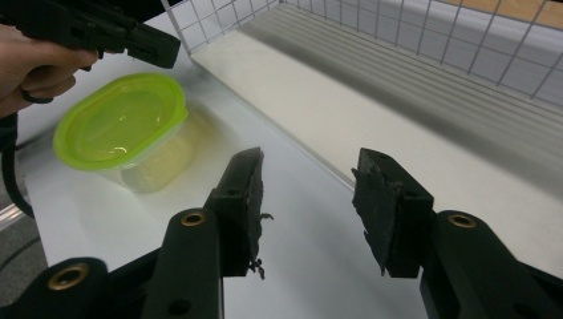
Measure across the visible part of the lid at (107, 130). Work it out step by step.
True size: about 10.0 cm
Edge pixels: (62, 160), (177, 84)
Apparent size = sqrt((177 - 62)^2 + (160 - 84)^2) = 138 px
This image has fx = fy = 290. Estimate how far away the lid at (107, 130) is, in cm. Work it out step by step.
Distance = focal length * true size / apparent size = 290 * 10.0 / 138 = 21.0 cm
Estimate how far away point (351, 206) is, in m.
0.217
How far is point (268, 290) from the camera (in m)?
0.192
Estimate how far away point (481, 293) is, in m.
0.048
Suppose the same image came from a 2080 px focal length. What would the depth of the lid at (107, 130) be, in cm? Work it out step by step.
Distance = focal length * true size / apparent size = 2080 * 10.0 / 138 = 150.7 cm
